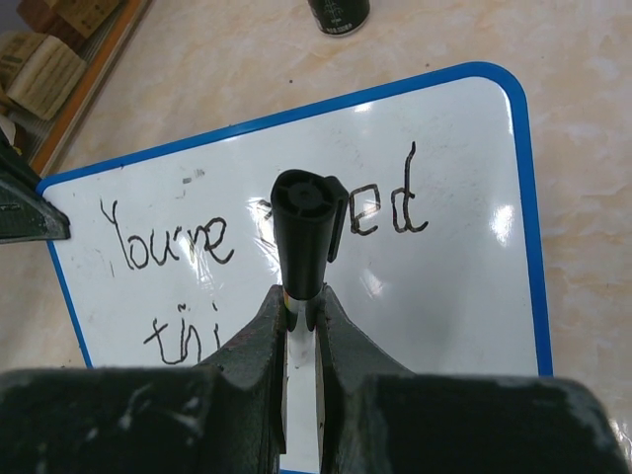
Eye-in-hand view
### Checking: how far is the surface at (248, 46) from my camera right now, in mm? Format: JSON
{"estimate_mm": 452}

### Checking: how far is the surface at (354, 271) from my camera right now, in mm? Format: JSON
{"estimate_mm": 192}

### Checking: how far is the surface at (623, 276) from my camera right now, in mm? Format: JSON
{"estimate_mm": 234}

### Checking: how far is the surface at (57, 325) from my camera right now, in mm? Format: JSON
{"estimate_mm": 403}

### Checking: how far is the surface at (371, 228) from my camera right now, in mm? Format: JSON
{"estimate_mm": 183}

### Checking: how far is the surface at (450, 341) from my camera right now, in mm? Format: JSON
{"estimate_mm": 183}

